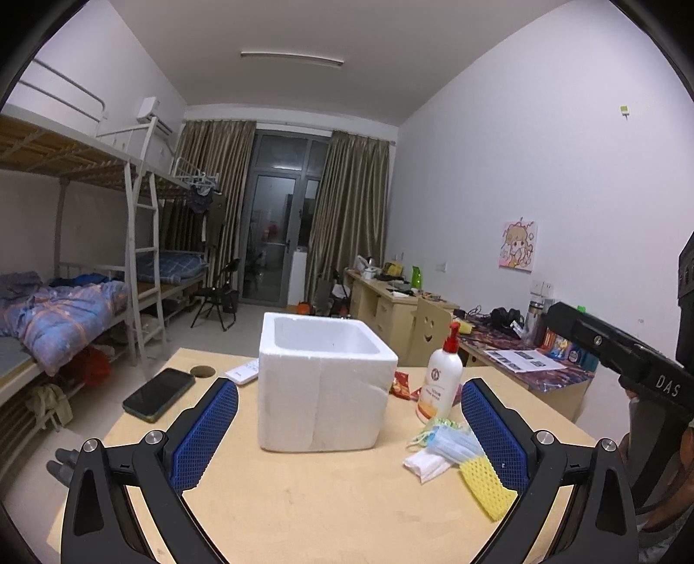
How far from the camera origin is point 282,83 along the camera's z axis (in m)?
2.48

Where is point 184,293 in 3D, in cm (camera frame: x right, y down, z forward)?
(-200.0, -10.2, 282.6)

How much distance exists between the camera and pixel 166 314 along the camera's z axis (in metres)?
2.34

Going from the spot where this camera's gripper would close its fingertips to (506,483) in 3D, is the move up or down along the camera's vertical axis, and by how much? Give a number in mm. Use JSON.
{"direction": "down", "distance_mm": 25}

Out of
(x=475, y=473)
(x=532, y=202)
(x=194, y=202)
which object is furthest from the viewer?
(x=194, y=202)

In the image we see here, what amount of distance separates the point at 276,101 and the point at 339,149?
1.23 metres

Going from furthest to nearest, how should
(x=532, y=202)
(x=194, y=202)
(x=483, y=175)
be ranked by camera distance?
(x=194, y=202), (x=483, y=175), (x=532, y=202)

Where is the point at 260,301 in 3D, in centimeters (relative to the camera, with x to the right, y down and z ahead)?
(-130.5, -0.1, 380.5)

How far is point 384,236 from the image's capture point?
3.76 meters

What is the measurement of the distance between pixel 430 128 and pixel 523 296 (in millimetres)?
2304

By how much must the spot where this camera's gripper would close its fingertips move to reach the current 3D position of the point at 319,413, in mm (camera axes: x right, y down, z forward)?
(-37, 108, 191)

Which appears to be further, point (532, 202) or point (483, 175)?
point (483, 175)

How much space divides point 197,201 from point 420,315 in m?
2.46

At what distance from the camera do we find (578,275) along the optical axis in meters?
0.93

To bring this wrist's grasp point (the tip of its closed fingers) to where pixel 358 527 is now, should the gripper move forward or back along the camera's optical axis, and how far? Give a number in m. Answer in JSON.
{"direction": "forward", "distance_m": 0.089}

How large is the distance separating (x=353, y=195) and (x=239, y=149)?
179.1 centimetres

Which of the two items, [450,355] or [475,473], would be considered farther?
[450,355]

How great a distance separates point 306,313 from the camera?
10.875 feet

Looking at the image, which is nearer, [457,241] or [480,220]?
[480,220]

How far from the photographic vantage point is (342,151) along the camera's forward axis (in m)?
3.40

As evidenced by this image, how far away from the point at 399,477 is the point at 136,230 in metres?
3.64

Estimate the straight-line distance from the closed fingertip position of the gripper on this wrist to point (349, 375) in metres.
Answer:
0.20

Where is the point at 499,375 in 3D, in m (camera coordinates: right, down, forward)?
(0.459, 0.225, 0.698)

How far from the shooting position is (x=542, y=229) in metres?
1.16

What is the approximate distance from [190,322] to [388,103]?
369.2cm

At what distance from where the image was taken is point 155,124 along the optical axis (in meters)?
1.20

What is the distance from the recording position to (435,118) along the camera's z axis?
2.38m
